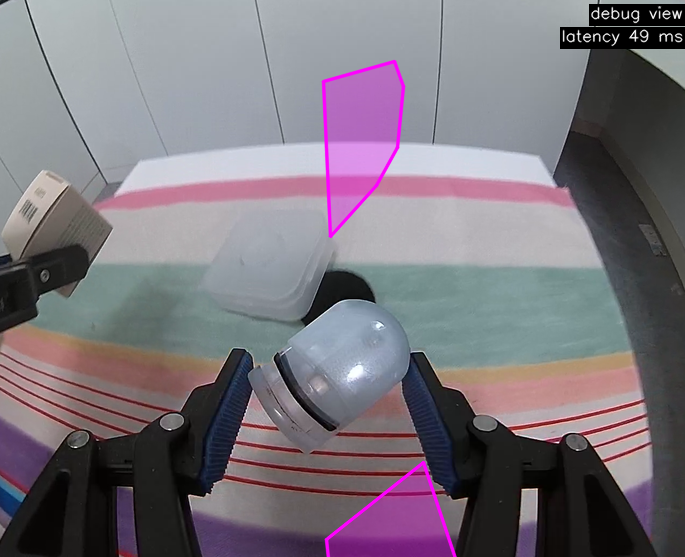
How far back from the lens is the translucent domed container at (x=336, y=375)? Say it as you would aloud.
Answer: Ten centimetres.
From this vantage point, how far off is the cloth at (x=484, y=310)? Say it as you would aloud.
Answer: Twenty-three centimetres.
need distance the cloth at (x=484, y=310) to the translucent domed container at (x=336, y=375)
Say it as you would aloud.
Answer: Sixteen centimetres.
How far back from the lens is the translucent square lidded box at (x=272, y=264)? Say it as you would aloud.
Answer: Twenty-two centimetres.
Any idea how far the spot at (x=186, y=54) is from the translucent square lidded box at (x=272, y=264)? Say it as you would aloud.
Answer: Ninety-seven centimetres.
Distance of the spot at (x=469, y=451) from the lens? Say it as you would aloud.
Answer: Seven centimetres.
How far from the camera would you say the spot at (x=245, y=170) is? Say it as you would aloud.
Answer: Thirty-four centimetres.
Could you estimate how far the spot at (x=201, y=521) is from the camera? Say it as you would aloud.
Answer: Fifteen centimetres.
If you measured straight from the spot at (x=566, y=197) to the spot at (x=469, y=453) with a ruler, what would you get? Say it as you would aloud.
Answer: Thirty-four centimetres.
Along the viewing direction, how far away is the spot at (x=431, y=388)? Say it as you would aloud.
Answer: Nine centimetres.
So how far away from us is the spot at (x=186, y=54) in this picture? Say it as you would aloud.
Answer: Seventy-seven centimetres.
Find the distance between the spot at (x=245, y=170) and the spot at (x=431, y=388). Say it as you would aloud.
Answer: Thirty-two centimetres.
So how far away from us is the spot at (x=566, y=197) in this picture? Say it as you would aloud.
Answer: Thirty centimetres.
